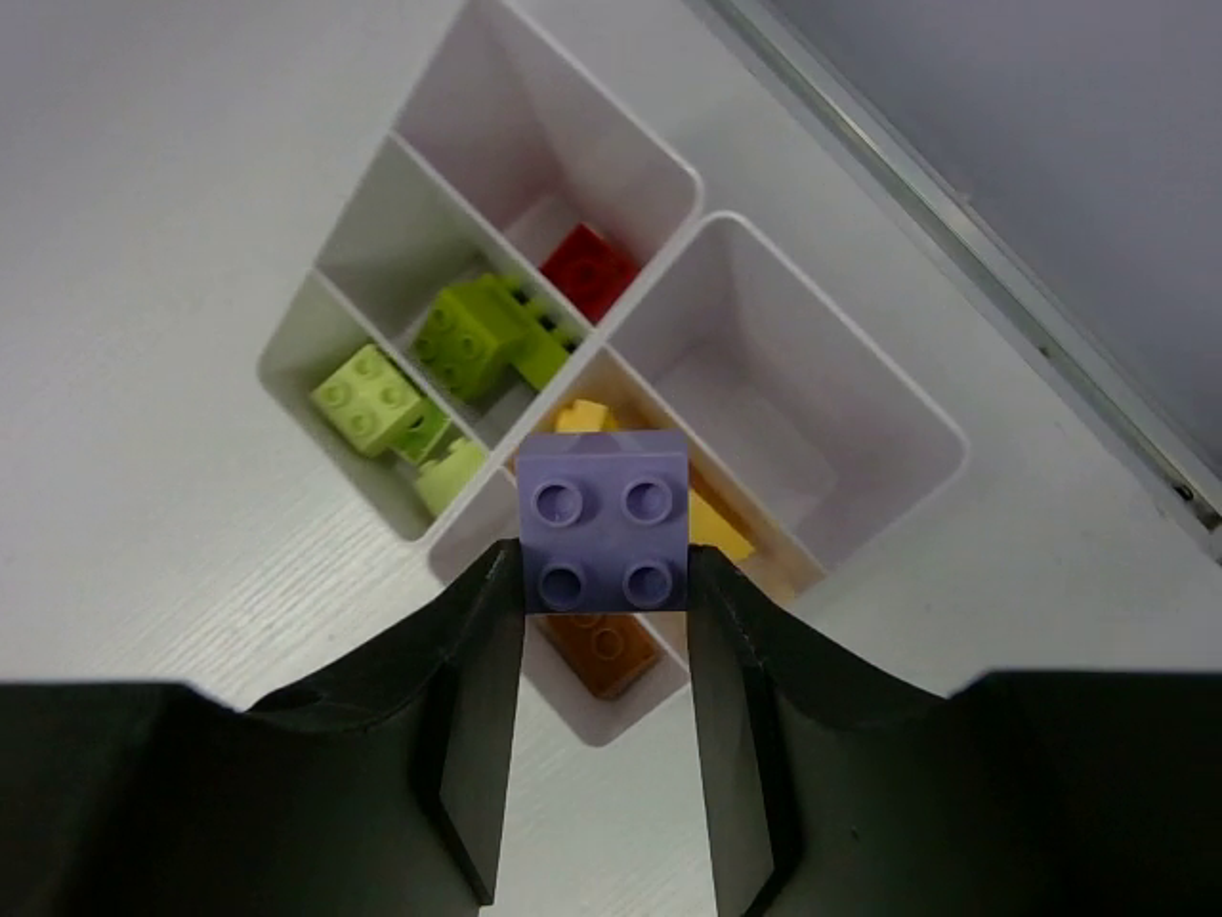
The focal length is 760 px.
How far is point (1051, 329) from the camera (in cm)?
33.7
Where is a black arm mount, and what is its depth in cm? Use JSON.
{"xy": [1051, 791], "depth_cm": 3.0}
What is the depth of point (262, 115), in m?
0.359
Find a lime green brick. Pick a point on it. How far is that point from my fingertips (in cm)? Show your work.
Where the fingertips would meet: at (604, 561), depth: about 14.9 cm
Lime green brick: at (367, 400), depth: about 29.3 cm
Forward = object depth - fingertip depth = 29.3 - 14.9 = 14.4 cm
Right of the fingertips: about -9.2 cm
Down from the fingertips: about -4.2 cm
Distance = sqrt(forward^2 + right^2 + down^2) = sqrt(14.4^2 + (-9.2)^2 + (-4.2)^2) = 17.6 cm
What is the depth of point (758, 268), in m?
0.213
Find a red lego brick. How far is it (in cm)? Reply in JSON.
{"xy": [587, 268], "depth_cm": 31.5}
